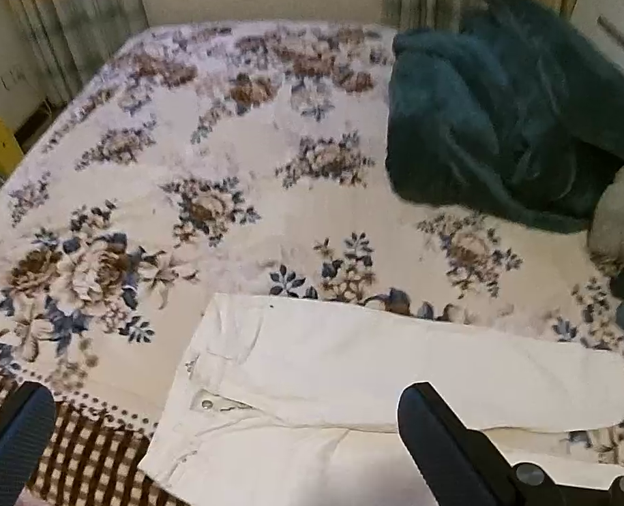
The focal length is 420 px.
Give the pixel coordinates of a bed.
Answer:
(58,413)

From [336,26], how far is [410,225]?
3.445 ft

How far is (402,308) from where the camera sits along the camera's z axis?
29.85 inches

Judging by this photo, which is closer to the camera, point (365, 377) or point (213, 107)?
point (365, 377)

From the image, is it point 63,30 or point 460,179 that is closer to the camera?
point 460,179

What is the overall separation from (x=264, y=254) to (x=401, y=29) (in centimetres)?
136.2

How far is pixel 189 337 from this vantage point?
0.692m

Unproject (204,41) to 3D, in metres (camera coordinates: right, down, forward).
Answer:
(-0.393, -0.851, 1.470)

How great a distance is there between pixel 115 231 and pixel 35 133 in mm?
1757

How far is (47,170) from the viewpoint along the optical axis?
40.09 inches

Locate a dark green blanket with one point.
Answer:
(507, 120)

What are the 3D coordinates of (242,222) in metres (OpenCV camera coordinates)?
(-0.146, -0.065, 0.869)

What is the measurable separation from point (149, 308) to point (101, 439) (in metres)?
0.262

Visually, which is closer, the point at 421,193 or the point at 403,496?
the point at 403,496

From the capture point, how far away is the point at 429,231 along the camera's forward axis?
2.865 feet

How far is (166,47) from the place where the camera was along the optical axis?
147.0 cm

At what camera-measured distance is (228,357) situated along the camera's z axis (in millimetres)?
675

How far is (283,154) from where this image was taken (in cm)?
100.9

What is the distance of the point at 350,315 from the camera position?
743mm
